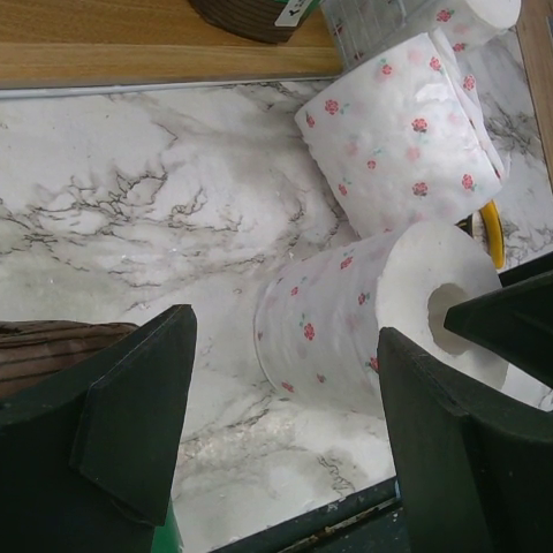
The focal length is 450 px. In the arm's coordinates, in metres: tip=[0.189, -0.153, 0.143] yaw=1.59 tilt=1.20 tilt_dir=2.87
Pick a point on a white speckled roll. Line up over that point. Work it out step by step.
White speckled roll: at (322, 316)
Spot straight below the gripper: (151, 359)
Error right in the image ≈ 0.064 m
Error up in the image ≈ 0.021 m
Image right, in the arm's axes = (cos(yaw), sin(yaw)) = (cos(1.59), sin(1.59)) = (-0.019, 1.000)
Image up, in the arm's axes = (-sin(yaw), cos(yaw)) = (-1.000, -0.019)
Move = error right × image right + error up × image up = 0.064 × (-0.019, 1.000) + 0.021 × (-1.000, -0.019) = (-0.022, 0.064) m
Target = tip + move = (0.189, -0.153) + (-0.022, 0.064) = (0.167, -0.089) m
Distance to move = √((-0.022)² + 0.064²) = 0.068 m
Lined up already (within 0.02 m)? 0.068 ≥ 0.02, so no
